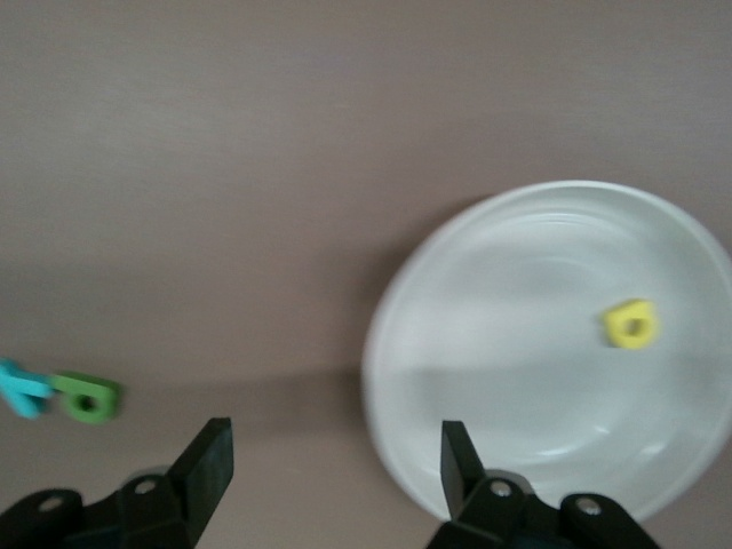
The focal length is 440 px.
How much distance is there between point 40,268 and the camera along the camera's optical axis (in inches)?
9.12

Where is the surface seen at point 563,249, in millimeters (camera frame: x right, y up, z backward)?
(103, 14, -234)

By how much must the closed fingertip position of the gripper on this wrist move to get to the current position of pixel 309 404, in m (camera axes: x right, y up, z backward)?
(-0.023, -0.013, -0.088)

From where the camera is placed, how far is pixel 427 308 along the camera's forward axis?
0.765ft

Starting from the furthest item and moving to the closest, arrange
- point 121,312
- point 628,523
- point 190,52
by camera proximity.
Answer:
point 121,312, point 190,52, point 628,523

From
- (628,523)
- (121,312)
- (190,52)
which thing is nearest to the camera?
(628,523)

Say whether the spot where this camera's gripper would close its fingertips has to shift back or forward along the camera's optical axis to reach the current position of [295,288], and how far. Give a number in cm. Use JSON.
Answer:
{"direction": "forward", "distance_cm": 7.5}

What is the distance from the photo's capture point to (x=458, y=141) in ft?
0.745

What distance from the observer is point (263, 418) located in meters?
0.252

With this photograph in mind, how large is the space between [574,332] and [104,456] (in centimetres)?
27.7

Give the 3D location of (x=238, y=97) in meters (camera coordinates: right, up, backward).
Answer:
(-0.065, 0.089, -0.219)

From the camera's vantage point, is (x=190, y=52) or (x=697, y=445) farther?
(x=697, y=445)

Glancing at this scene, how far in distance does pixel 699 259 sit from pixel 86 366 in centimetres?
33.0

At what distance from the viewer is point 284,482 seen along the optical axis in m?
0.261

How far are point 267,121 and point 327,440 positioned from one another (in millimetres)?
179

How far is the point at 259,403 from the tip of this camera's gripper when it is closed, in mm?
101

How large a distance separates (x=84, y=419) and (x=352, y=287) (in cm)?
16.6

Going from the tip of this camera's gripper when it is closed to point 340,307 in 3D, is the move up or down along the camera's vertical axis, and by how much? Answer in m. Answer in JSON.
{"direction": "up", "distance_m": 0.043}

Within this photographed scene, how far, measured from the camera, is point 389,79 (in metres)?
0.220

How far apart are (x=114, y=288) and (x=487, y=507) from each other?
216 millimetres

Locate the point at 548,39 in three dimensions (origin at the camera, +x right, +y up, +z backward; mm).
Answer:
(90, 118, -219)

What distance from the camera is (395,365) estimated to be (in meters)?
0.234

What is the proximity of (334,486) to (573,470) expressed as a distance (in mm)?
141

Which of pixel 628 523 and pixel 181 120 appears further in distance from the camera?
pixel 181 120

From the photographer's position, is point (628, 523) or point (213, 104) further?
point (213, 104)

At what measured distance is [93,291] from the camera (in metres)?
0.235

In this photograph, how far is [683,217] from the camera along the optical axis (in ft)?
0.704
